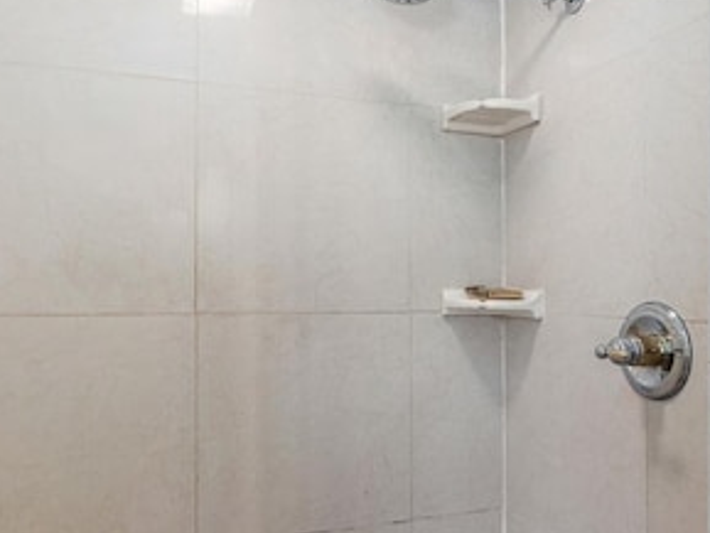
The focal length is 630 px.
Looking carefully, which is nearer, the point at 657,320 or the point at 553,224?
the point at 657,320

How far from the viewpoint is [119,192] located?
1114 mm

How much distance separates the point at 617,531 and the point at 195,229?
0.89 m

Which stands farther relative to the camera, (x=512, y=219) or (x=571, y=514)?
(x=512, y=219)

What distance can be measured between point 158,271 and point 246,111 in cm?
34

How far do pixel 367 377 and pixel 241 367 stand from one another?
0.25 metres

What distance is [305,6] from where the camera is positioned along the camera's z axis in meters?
1.23

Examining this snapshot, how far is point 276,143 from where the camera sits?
120 cm

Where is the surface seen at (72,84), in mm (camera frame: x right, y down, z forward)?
(-478, -306, 1097)

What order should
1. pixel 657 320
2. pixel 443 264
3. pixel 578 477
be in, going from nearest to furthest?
1. pixel 657 320
2. pixel 578 477
3. pixel 443 264

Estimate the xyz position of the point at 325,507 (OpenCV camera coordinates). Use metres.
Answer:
(-0.05, 0.47, 1.20)

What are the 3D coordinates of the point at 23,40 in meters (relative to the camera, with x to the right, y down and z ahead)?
(-0.55, -0.37, 1.08)

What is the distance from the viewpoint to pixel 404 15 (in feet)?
4.26

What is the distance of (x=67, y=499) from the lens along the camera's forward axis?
1067mm

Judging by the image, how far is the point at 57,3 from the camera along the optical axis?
1099 mm

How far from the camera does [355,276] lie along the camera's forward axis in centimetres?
124

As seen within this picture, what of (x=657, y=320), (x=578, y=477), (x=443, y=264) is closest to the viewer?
(x=657, y=320)

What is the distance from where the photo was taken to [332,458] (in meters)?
1.21

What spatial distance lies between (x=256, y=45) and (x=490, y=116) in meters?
0.47

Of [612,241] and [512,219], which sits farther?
[512,219]

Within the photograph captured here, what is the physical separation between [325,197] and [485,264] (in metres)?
0.37

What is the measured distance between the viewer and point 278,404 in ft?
3.88

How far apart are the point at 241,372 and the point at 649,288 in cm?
72
